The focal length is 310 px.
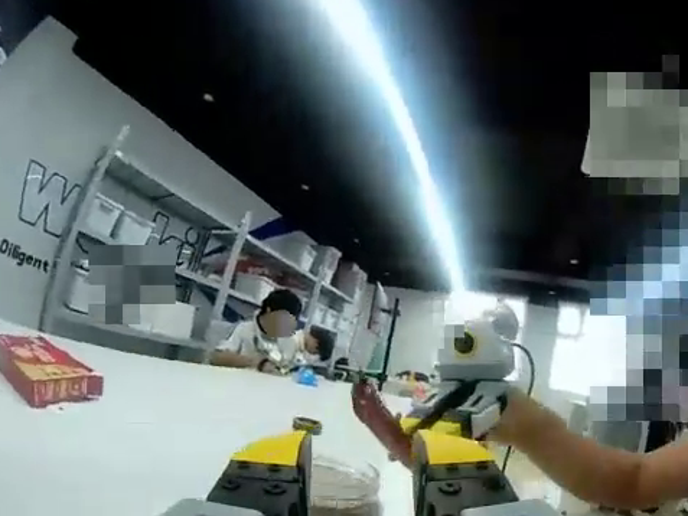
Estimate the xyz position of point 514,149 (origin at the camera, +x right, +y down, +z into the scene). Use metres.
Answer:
(1.298, -0.898, 2.018)

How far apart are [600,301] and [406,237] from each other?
3.661m

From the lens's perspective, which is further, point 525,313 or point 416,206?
point 525,313

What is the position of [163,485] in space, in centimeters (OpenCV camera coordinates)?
(-24.5, 27.7, 25.8)

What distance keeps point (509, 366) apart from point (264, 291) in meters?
3.104

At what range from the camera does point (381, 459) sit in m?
0.581

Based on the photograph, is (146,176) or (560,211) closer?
(146,176)

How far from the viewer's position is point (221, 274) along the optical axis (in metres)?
2.989

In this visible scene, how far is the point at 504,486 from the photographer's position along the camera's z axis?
0.057 meters

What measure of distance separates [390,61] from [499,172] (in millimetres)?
1354

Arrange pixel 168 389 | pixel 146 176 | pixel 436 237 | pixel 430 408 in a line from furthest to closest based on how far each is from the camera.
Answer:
1. pixel 436 237
2. pixel 146 176
3. pixel 168 389
4. pixel 430 408

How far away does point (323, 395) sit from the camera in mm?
1317

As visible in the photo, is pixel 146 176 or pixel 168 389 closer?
pixel 168 389

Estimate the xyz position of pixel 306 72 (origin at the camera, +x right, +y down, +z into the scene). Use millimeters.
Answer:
(-293, -1325, 1876)

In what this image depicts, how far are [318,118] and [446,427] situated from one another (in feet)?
8.262

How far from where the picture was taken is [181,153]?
2666 millimetres

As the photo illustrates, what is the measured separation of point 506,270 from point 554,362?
1743 millimetres

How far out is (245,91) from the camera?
2112 millimetres

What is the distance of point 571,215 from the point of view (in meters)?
2.428

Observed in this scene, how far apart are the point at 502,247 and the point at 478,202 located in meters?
1.052

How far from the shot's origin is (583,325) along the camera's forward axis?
12.370ft

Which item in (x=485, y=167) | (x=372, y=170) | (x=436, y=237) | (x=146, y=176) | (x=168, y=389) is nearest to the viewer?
(x=168, y=389)

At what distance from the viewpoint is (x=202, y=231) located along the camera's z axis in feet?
9.809
